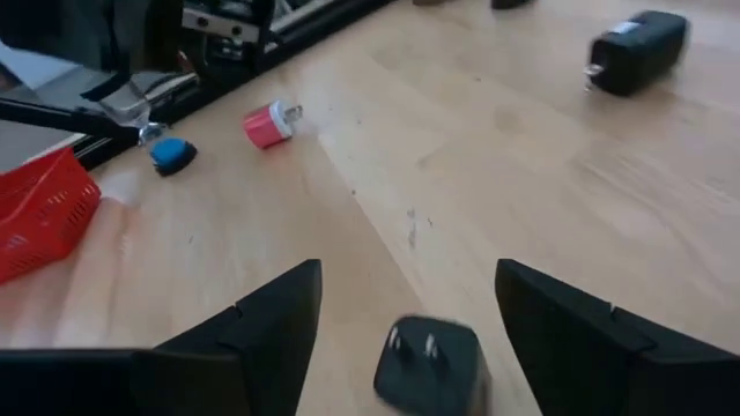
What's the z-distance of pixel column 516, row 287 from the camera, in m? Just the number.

0.093

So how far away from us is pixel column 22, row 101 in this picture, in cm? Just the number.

41.5

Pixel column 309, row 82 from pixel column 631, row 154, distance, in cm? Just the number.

31.9

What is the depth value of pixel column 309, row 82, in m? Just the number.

0.413

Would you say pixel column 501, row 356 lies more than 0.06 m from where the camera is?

yes

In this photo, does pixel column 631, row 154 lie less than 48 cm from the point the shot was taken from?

yes

